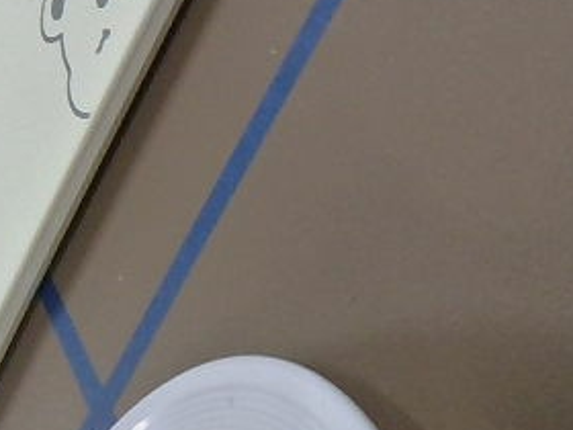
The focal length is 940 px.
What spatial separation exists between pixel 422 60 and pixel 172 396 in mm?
102

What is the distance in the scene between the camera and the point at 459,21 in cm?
21.9

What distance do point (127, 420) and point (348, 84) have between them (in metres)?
0.104

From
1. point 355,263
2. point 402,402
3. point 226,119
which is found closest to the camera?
point 402,402

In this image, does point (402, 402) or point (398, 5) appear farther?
point (398, 5)

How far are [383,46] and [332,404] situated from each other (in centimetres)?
9.6

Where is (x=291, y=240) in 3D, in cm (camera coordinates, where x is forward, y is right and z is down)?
(25.2, 0.1, 0.7)

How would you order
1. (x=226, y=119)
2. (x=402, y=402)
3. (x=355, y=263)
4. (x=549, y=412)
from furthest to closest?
(x=226, y=119) > (x=355, y=263) > (x=402, y=402) > (x=549, y=412)

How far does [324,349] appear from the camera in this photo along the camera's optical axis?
0.233 m

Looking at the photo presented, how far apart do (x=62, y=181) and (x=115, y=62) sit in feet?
0.157

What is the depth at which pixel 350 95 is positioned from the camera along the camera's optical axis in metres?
0.244

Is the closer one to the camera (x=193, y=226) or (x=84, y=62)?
(x=193, y=226)

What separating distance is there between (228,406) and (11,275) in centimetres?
16.0

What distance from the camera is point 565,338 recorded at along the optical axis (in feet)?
0.591

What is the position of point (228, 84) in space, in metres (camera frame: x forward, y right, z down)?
(0.290, -0.018, -0.040)

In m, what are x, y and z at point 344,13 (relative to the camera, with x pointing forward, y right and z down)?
(0.253, 0.016, -0.054)

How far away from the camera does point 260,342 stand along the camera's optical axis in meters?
0.253

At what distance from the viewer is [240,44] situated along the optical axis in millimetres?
289

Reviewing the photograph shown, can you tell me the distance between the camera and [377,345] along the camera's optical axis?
219mm

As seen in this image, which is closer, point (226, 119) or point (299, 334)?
point (299, 334)

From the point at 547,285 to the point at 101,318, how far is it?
17.9 cm

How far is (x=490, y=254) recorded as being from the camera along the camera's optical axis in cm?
19.9

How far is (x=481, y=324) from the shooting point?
197mm
